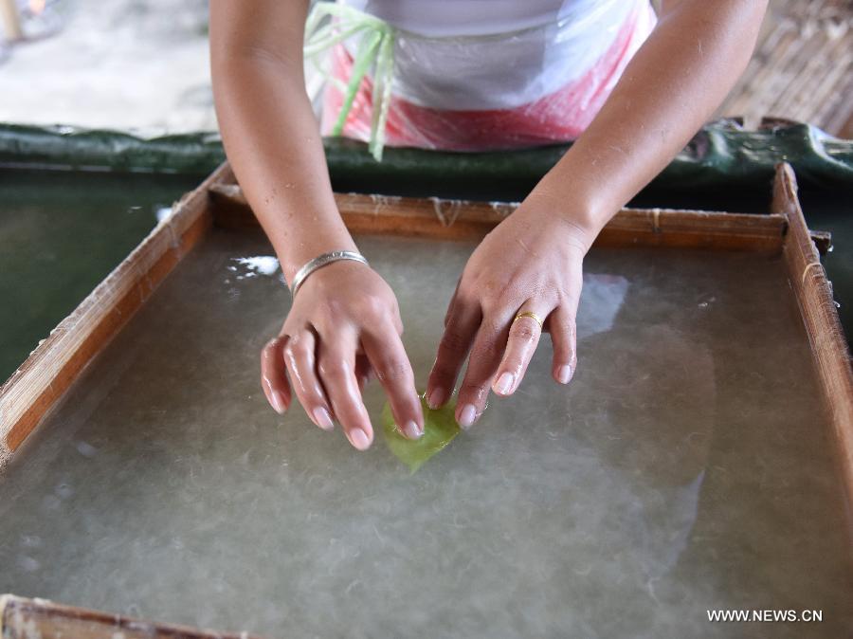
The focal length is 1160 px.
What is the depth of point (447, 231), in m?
1.14
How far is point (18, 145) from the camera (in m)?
1.34
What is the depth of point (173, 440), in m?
0.91
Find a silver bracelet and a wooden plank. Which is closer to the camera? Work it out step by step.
Silver bracelet: at (321, 264), depth ≈ 92.4 cm
Wooden plank: at (495, 211), depth ≈ 111.8 cm
Comparison: 92.4 < 111.8
Closer to the camera: silver bracelet
